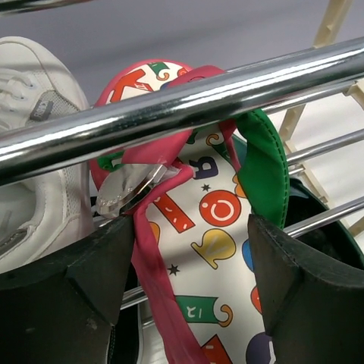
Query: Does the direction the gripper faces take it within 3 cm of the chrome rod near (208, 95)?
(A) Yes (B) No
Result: B
